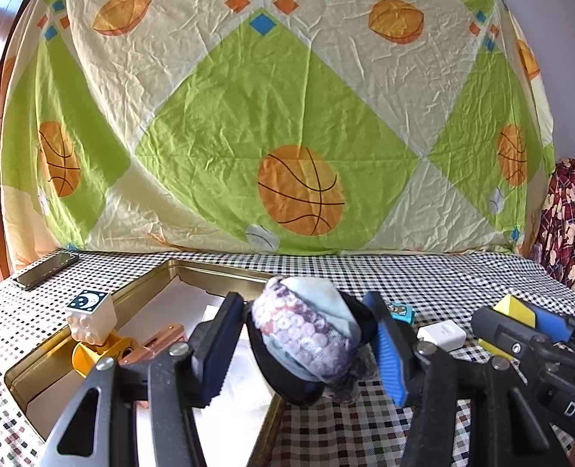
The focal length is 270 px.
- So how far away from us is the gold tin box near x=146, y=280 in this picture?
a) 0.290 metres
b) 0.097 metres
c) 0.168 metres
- a) 0.290 metres
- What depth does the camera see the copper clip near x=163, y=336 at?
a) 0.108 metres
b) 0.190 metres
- b) 0.190 metres
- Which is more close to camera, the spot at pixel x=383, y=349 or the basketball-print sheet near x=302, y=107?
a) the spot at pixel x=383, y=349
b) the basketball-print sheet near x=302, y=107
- a) the spot at pixel x=383, y=349
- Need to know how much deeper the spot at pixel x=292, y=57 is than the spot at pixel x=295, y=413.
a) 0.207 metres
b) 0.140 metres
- a) 0.207 metres
